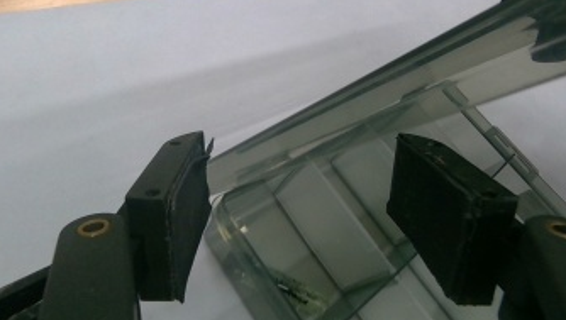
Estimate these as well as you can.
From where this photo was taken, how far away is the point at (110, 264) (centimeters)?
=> 5.9 cm
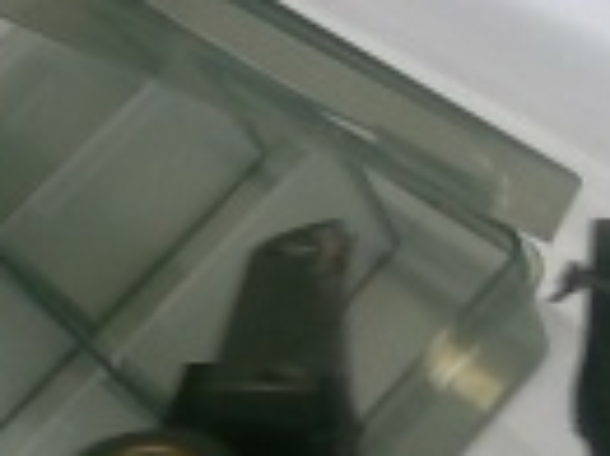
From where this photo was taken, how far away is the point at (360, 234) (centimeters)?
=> 22.3 cm
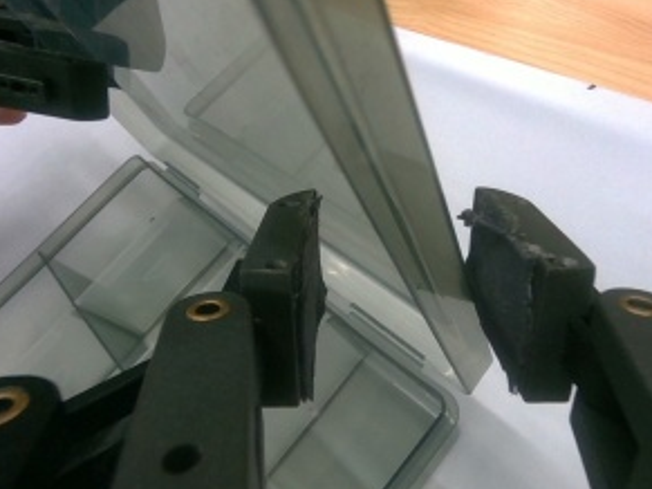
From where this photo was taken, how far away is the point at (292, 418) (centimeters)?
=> 19.1 cm
